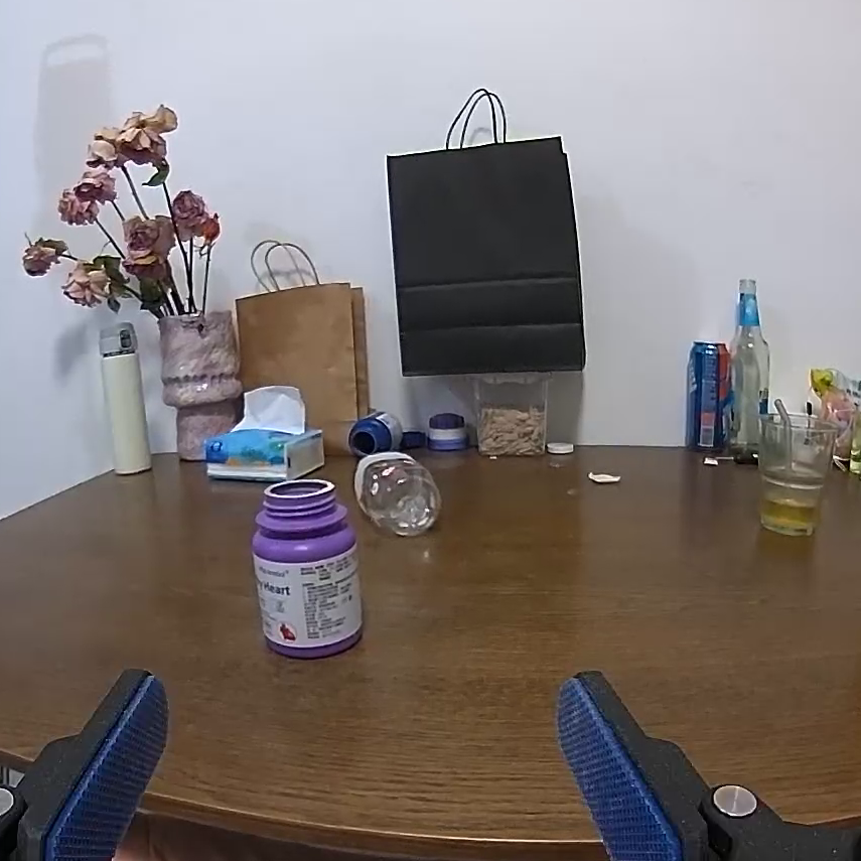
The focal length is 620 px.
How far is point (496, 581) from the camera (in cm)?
46.0
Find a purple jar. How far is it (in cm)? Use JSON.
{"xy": [307, 563], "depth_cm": 35.1}
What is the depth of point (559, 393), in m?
0.922
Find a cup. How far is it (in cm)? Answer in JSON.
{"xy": [800, 445], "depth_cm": 47.3}
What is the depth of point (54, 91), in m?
0.946
